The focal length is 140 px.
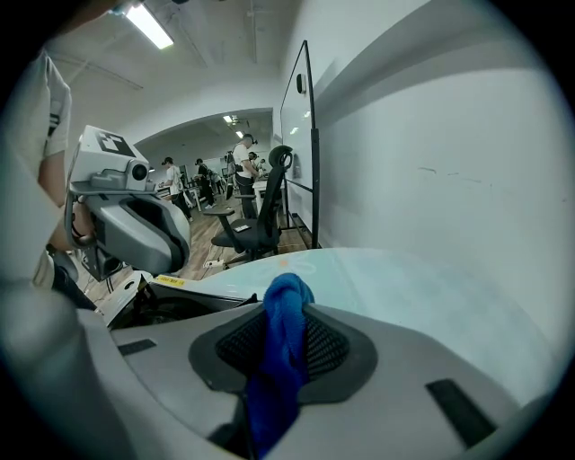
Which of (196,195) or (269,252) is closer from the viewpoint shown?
(269,252)

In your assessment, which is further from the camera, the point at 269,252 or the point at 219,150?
the point at 219,150

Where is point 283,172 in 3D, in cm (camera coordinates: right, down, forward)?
(-3.2, -43.9, 91.4)

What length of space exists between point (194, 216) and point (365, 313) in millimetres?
4561

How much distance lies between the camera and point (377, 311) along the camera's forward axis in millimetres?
185

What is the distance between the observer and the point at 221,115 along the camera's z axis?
2.714 m

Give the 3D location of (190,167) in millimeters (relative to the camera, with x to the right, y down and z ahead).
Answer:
(-3435, -2357, 3866)

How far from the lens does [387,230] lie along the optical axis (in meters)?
0.582

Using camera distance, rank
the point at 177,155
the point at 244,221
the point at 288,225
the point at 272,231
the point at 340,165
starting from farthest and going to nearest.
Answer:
1. the point at 177,155
2. the point at 288,225
3. the point at 244,221
4. the point at 272,231
5. the point at 340,165

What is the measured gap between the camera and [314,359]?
0.071 meters

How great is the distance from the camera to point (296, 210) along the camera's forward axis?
2.615 m

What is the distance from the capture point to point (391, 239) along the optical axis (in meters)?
0.564

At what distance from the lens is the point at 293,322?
7.9 centimetres

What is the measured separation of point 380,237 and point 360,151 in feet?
1.667

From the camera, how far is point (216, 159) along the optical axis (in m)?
3.918

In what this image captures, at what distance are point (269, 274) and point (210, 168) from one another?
5049 millimetres

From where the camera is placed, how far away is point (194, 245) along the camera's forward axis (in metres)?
2.092

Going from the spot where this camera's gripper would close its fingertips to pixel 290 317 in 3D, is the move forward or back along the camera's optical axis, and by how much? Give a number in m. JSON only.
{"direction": "back", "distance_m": 0.026}

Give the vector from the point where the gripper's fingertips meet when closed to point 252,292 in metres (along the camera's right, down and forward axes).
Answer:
(-0.034, 0.015, 0.044)

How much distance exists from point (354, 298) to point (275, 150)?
93.6 cm

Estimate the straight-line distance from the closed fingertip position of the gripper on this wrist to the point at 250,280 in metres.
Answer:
0.190

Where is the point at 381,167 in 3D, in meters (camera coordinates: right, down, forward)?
(0.461, -0.331, 0.550)

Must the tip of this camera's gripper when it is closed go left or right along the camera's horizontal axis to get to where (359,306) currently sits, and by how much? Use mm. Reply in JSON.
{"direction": "right", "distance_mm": 130}

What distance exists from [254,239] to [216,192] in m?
3.852

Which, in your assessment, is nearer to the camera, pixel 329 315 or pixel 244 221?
pixel 329 315

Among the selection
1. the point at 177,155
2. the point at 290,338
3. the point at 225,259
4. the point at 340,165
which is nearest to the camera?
the point at 290,338

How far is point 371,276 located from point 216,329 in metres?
0.297
